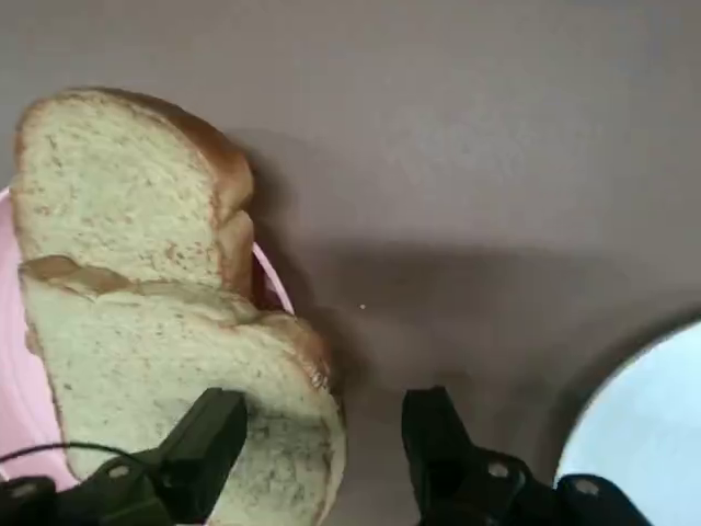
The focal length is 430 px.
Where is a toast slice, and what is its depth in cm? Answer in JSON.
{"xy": [129, 186], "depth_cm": 16.2}
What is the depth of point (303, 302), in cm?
20.6
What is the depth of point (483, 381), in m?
0.19
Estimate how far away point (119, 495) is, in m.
0.09
